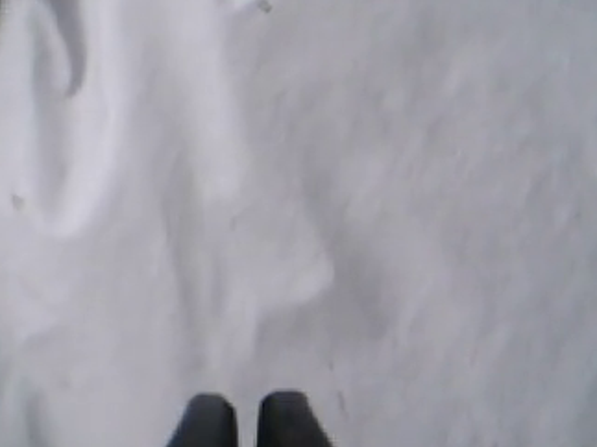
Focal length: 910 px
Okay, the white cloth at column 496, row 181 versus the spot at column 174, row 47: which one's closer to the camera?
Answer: white cloth at column 496, row 181
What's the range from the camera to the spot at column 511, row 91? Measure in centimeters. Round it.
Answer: 26
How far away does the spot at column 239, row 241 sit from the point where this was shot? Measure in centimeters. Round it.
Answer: 28
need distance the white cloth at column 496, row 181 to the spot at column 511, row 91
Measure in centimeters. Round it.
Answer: 3
